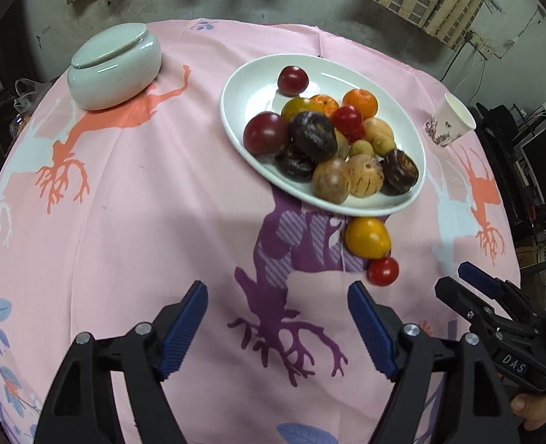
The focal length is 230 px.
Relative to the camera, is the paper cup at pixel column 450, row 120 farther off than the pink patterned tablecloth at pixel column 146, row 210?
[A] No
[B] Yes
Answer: [B]
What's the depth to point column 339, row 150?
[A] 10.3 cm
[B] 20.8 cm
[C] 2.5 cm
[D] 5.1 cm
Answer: [B]
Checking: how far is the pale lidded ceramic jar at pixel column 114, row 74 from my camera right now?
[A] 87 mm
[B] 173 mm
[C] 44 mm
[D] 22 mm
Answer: [B]
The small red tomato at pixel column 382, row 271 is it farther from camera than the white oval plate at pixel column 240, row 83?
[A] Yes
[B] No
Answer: [B]
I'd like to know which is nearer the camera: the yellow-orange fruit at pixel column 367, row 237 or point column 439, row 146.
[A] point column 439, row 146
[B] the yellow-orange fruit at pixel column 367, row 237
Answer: [B]
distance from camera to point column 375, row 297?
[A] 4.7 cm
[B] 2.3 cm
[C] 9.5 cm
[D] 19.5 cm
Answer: [D]
